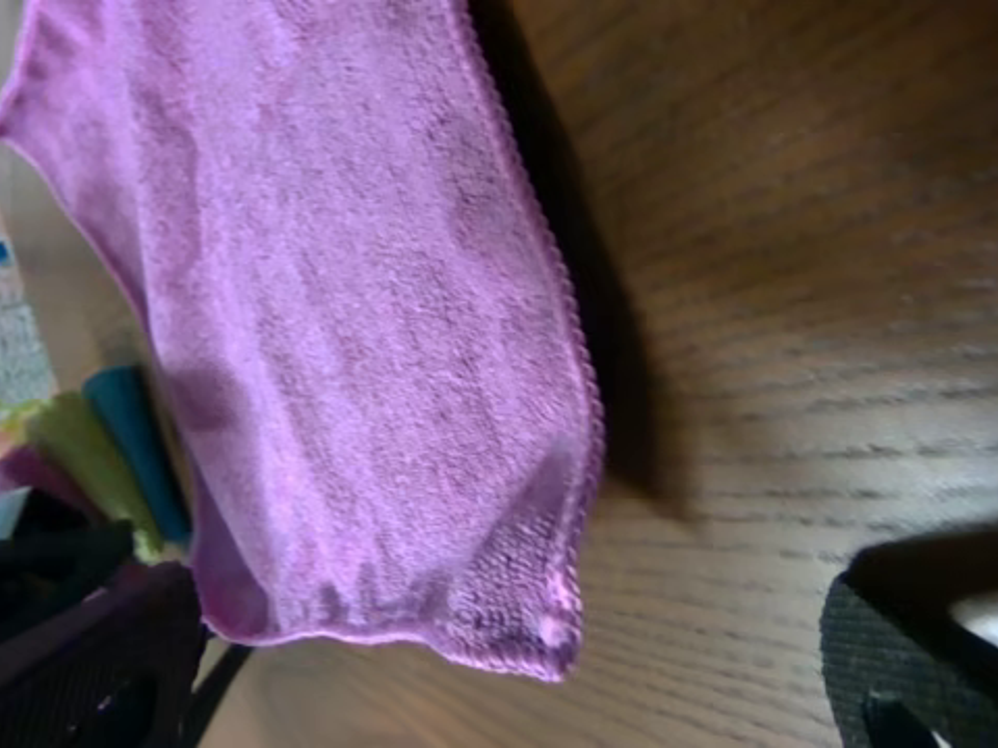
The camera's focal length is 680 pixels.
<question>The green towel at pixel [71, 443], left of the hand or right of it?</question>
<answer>Left!</answer>
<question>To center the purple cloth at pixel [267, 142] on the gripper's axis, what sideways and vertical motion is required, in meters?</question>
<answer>You'd move 0.069 m left and 0.051 m up.</answer>
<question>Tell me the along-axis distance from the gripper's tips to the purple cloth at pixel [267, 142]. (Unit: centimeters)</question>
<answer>Roughly 12.7 cm.</answer>
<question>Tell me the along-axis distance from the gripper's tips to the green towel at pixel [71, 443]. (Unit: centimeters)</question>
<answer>It's 27.4 cm.</answer>
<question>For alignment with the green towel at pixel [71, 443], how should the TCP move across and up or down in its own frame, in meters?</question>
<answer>It's 0.263 m left and 0.135 m down in the gripper's frame.</answer>
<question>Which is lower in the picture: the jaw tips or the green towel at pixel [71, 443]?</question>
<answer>In the picture, the jaw tips appear lower than the green towel at pixel [71, 443].</answer>
